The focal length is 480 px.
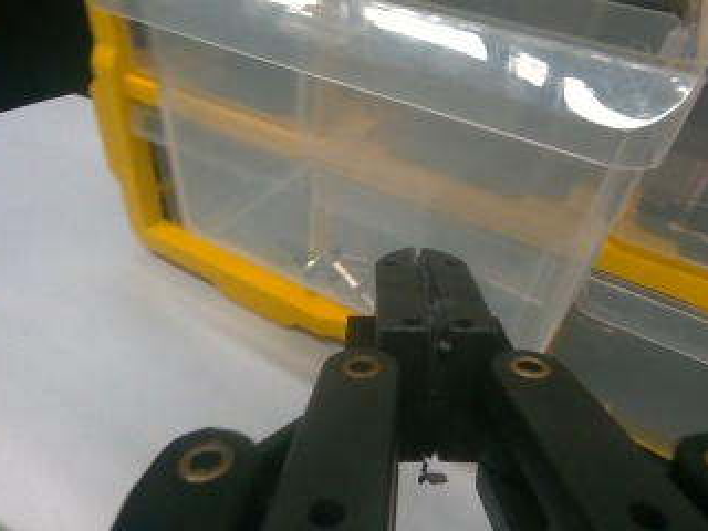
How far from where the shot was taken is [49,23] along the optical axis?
48.6 cm

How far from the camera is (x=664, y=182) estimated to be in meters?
0.16

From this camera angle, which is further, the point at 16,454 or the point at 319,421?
the point at 16,454

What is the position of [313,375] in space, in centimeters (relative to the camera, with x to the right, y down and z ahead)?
(-2.2, 5.9, 26.2)

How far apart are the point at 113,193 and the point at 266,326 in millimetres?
191

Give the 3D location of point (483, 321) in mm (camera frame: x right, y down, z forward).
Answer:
(22, 10, 82)

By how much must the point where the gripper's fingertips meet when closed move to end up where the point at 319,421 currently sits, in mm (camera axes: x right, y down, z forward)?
(-17, 14, -50)

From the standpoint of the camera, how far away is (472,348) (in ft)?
0.26

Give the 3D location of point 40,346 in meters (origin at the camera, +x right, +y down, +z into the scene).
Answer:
(-0.169, 0.044, 0.263)

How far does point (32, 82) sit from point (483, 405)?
1.906 ft

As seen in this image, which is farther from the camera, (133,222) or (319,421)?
(133,222)

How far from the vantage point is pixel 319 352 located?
0.898 feet

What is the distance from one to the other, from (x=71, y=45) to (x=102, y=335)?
1.290 feet

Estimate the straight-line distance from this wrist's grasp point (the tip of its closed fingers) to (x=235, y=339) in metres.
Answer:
0.19

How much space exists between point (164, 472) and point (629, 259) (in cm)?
16.6

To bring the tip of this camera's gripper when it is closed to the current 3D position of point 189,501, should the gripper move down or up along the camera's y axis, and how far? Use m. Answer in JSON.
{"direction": "down", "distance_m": 0.019}

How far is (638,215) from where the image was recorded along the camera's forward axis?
0.17m

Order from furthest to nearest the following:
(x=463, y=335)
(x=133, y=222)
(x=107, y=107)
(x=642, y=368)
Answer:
(x=133, y=222) → (x=107, y=107) → (x=642, y=368) → (x=463, y=335)

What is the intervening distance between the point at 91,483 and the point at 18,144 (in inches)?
13.70

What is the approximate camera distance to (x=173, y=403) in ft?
0.79

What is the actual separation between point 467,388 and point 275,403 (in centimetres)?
18.3

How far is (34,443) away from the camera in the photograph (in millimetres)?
220

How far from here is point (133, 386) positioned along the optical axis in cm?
24.8

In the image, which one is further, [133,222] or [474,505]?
[133,222]

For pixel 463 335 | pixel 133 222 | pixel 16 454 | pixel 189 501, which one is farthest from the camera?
pixel 133 222

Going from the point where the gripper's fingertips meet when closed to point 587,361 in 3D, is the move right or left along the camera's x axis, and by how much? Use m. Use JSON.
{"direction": "right", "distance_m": 0.090}

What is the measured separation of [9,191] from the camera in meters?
0.37
